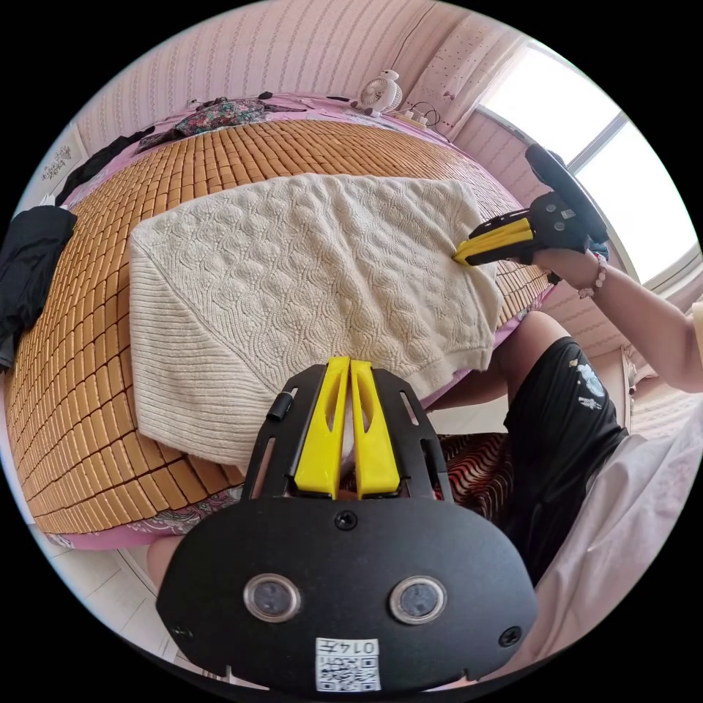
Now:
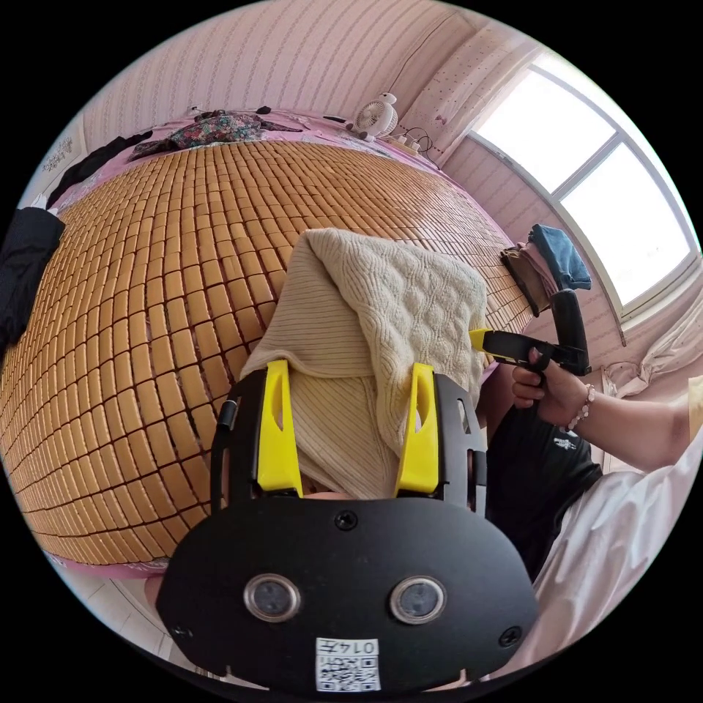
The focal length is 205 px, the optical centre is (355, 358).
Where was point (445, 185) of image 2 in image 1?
[456, 156]
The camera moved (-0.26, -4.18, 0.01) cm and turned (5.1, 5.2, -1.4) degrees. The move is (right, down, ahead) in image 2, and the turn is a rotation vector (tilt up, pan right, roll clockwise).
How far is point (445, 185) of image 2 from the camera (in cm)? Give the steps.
Match in image 1: (456, 156)
Lens distortion: too large to triangulate
Estimated depth ≈ 75.1 cm
